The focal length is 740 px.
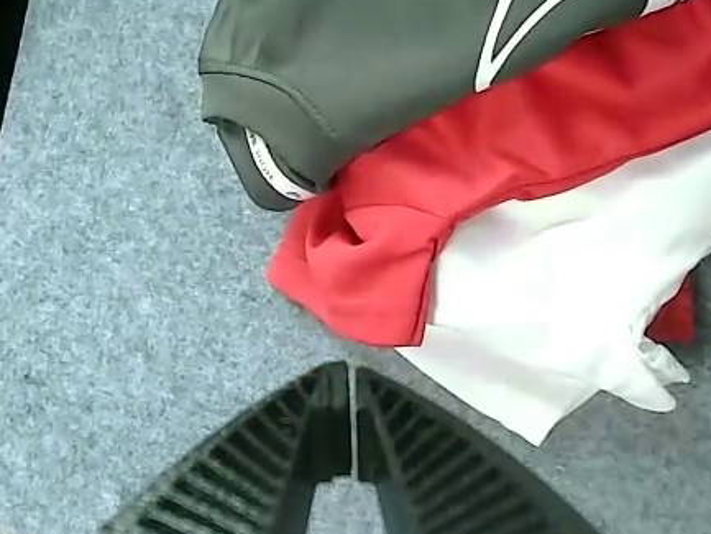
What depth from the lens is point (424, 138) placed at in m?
0.243

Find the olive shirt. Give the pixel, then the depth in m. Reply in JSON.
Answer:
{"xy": [493, 10], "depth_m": 0.216}

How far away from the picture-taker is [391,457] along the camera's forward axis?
10.6 cm

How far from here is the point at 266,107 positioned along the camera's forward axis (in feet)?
0.858

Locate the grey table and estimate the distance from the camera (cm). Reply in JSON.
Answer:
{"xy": [117, 240], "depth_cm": 36.6}

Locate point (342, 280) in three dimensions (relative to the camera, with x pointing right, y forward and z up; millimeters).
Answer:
(-5, 266, -5)

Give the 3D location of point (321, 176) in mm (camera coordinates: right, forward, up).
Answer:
(-12, 256, 31)

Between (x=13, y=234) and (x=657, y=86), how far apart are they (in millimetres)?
319

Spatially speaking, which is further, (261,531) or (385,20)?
(385,20)

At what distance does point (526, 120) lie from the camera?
229 millimetres

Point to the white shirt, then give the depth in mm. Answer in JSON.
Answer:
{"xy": [608, 290], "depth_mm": 232}

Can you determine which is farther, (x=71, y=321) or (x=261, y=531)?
(x=71, y=321)

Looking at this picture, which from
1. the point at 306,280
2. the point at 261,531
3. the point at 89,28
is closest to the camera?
the point at 261,531

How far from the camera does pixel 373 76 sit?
233 mm

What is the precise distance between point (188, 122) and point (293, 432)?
10.45 inches

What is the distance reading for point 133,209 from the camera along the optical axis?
363 millimetres

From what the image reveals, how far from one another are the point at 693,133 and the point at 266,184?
0.481 feet

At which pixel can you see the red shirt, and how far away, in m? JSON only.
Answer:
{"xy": [526, 142], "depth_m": 0.229}

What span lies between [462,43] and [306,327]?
6.03 inches

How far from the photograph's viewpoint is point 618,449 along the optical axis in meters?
0.276

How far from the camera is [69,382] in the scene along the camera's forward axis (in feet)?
1.232
